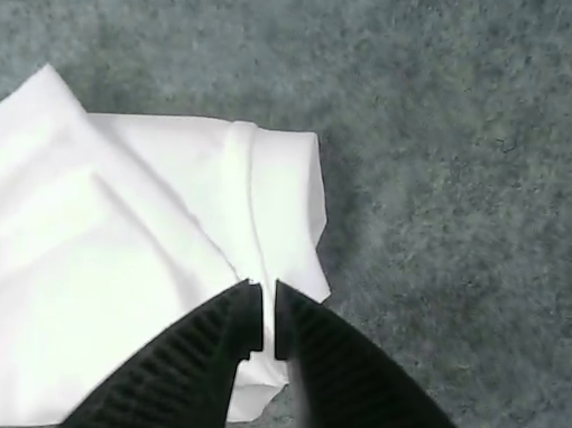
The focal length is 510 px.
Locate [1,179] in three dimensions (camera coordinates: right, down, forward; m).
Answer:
(-0.089, -0.011, 0.162)

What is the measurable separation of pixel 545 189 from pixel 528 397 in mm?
86

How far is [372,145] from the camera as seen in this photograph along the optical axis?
0.167 meters

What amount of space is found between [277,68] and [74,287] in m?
0.098

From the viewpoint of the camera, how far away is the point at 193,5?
0.153 meters

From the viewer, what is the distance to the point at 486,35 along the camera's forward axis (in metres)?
0.156

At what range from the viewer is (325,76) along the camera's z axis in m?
0.159

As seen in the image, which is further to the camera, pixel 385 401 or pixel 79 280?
pixel 79 280

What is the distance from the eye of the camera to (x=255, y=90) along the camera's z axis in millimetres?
161

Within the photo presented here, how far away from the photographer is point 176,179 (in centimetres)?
15.7

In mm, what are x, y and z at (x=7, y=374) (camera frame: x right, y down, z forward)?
(-103, 60, 189)

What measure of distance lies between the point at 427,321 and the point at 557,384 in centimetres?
6.1

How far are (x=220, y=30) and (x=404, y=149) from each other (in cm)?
6.9

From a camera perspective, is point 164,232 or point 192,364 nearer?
point 192,364

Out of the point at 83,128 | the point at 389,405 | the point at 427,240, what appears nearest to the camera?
the point at 389,405

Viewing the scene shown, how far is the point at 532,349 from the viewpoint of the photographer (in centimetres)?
19.3

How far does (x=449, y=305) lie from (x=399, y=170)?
0.056 meters

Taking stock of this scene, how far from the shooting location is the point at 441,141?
16.7cm

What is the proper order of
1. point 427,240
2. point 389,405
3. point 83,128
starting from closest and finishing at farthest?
1. point 389,405
2. point 83,128
3. point 427,240

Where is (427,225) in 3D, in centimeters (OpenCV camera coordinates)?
(4.9, 0.4, 17.6)

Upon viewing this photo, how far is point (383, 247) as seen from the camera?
178mm

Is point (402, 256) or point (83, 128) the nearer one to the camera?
point (83, 128)

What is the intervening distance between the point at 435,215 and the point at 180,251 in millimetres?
87
